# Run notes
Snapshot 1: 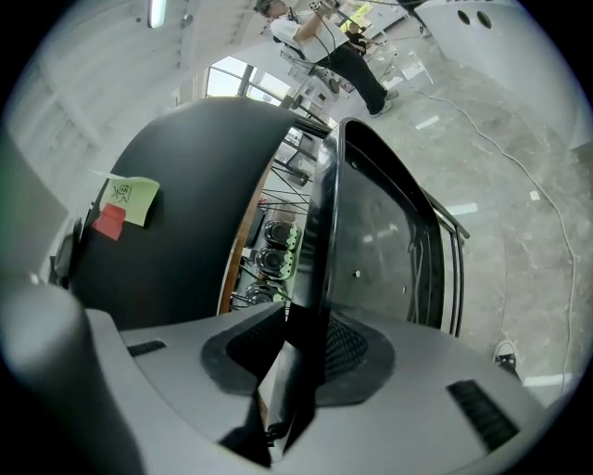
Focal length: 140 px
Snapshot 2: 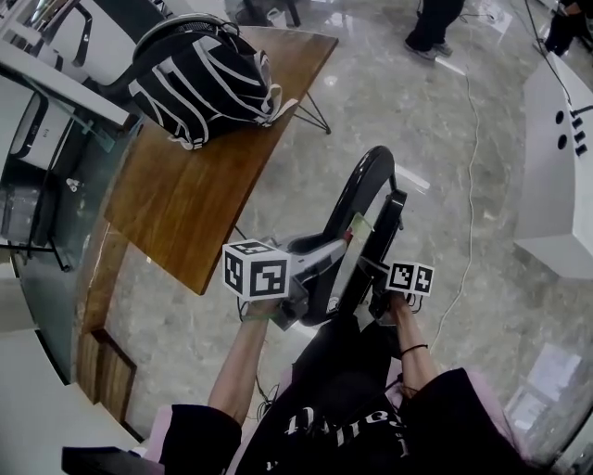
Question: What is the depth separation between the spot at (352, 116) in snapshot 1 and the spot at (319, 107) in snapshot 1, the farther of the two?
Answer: By about 1.25 m.

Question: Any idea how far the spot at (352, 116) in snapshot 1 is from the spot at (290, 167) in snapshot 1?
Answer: I'd say 1.17 m.

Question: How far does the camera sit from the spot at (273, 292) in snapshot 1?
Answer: It's 1.36 m away.

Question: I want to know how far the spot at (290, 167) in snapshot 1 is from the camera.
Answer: It's roughly 2.08 m from the lens.

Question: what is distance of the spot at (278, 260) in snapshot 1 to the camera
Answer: That's 1.42 m.

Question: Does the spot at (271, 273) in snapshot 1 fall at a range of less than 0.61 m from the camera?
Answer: no

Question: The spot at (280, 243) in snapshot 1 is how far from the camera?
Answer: Roughly 1.50 m from the viewpoint.

